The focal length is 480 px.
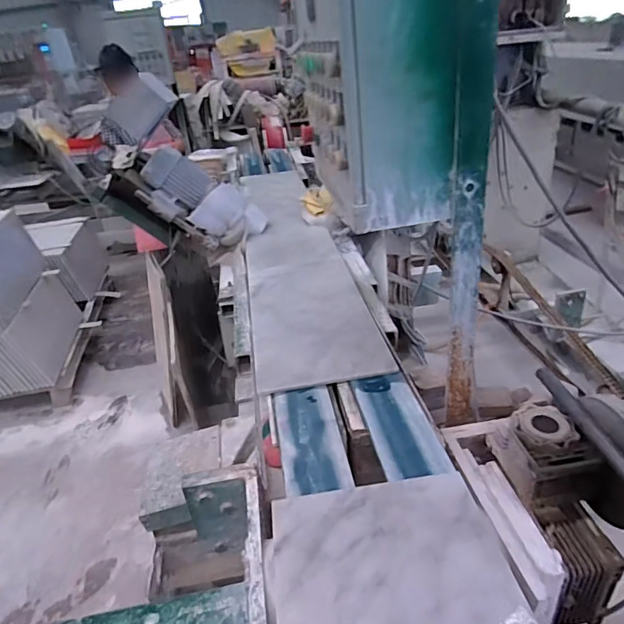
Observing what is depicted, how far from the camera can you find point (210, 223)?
171.0 centimetres

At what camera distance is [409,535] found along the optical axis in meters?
0.67

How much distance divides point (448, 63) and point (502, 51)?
2.07 meters

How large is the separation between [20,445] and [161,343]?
0.68 meters

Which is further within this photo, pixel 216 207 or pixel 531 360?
pixel 531 360

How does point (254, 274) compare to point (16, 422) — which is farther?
point (16, 422)

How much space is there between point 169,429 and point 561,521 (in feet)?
5.26

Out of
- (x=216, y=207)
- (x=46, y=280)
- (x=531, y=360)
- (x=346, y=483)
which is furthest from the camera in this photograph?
(x=46, y=280)

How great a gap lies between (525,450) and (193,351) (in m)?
1.56

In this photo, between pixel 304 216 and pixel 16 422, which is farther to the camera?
pixel 16 422

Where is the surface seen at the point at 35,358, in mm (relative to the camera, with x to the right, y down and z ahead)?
(-1136, 190, 1956)

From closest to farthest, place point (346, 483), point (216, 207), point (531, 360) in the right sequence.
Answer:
point (346, 483)
point (216, 207)
point (531, 360)

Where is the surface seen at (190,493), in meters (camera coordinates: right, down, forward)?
(-0.219, 0.327, 0.859)

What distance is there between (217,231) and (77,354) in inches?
41.81

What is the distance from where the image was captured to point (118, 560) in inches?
58.80

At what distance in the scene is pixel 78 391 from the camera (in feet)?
7.45

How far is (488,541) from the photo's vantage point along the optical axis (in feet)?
2.10

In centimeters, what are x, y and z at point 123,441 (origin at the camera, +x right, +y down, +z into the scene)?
(-77.7, 53.5, 196.6)

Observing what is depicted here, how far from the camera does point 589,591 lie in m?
0.72

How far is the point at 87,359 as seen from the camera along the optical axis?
7.987ft

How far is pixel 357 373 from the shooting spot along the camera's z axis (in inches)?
40.28

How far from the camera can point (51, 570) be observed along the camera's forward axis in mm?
1484

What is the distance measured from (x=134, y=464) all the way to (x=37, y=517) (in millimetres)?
352
